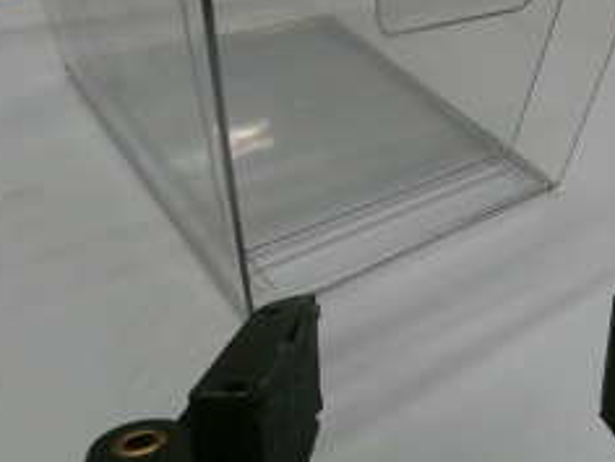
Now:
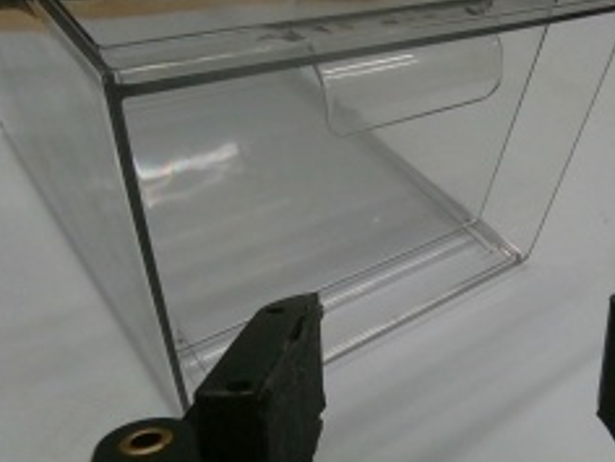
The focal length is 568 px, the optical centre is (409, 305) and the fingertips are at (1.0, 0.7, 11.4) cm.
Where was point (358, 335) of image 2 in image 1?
[398, 247]
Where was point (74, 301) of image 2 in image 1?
[140, 217]
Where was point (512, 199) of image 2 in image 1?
[541, 133]
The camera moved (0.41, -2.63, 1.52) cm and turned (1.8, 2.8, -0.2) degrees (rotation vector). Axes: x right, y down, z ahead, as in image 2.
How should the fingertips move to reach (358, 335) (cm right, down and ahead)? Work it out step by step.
Same point in image 1: (398, 247)
Lens distortion: small
With the camera's turn undone = (398, 247) rotated by (-1.8, -2.8, 0.2) degrees = (370, 265)
Disparity in y = 265 - 335 = -70 px
Pixels from centre = 265 - 305 = -40 px
Depth = (focal length · move down - pixels from centre · move ahead) / disparity = (568 · (-2.63) - (-40) · 1.52) / (-70) = (-1493.84 - (-60.8)) / (-70) = -1433.04 / (-70) = 20.5 cm
Right of the camera = (x - centre x) · depth / focal length = (358 - 409) · 20.5 / 568 = -1.8 cm
Down from the camera = (y - centre y) · depth / focal length = (335 - 305) · 20.5 / 568 = 1.1 cm
Offset = (right, down, depth) - fingertips = (-1.8, 1.1, 20.5) - (1.0, 0.7, 11.4) = (-2.8, 0.4, 9.1) cm
Between the fingers? no
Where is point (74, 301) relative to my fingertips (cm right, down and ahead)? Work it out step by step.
Same point in image 1: (140, 217)
Lens distortion: small
With the camera's turn undone = (140, 217) rotated by (-1.8, -2.8, 0.2) degrees = (107, 232)
Disparity in y = 232 - 301 = -69 px
Pixels from centre = 232 - 305 = -73 px
Depth = (focal length · move down - pixels from centre · move ahead) / disparity = (568 · (-2.63) - (-73) · 1.52) / (-69) = (-1493.84 - (-110.96)) / (-69) = -1382.88 / (-69) = 20.0 cm
Right of the camera = (x - centre x) · depth / focal length = (74 - 409) · 20.0 / 568 = -11.8 cm
Down from the camera = (y - centre y) · depth / focal length = (301 - 305) · 20.0 / 568 = -0.1 cm
Offset = (right, down, depth) - fingertips = (-11.8, -0.1, 20.0) - (1.0, 0.7, 11.4) = (-12.8, -0.8, 8.6) cm
Between the fingers? no
